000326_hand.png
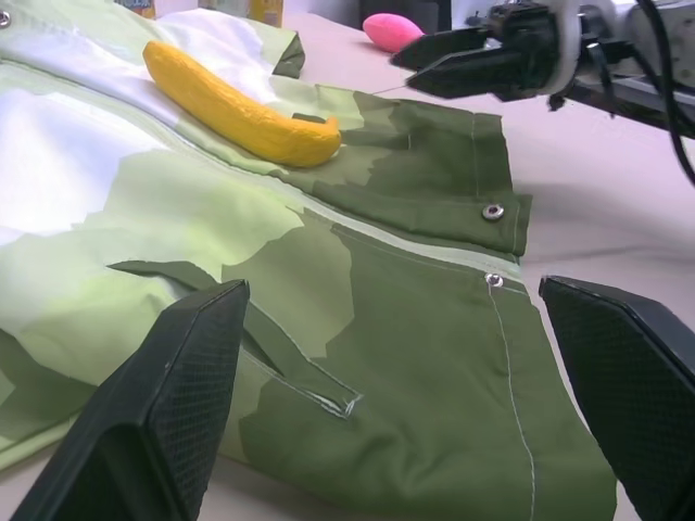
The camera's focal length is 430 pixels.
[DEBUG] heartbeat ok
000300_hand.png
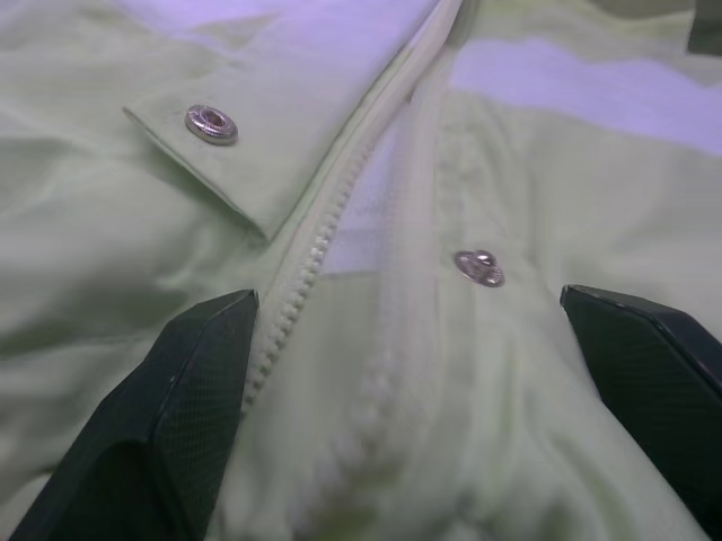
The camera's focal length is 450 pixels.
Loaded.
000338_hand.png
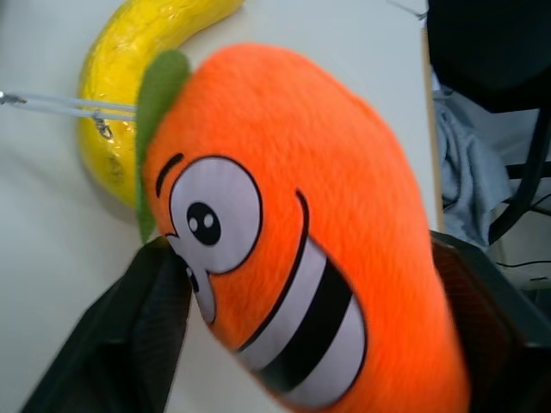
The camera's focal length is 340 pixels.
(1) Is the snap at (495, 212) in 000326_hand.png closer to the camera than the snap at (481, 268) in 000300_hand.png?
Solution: No.
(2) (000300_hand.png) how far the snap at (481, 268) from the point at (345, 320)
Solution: Approx. 32 mm.
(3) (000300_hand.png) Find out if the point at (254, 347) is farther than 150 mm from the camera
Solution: No.
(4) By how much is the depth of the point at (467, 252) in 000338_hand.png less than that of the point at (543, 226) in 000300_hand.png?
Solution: 38 mm.
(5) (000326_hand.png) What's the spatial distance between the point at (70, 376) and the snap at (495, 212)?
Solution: Approx. 250 mm.
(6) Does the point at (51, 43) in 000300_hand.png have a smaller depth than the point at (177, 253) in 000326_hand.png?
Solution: Yes.
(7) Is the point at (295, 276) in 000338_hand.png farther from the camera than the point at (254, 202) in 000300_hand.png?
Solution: No.
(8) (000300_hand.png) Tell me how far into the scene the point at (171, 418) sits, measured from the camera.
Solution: Approx. 61 mm.
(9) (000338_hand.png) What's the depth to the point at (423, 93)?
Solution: Approx. 261 mm.
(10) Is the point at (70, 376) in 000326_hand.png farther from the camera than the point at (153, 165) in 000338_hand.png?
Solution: Yes.
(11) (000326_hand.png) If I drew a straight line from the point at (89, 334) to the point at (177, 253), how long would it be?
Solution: Approx. 54 mm.
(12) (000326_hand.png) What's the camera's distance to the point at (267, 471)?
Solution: Approx. 129 mm.
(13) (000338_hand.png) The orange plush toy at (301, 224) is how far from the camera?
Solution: Approx. 61 mm.
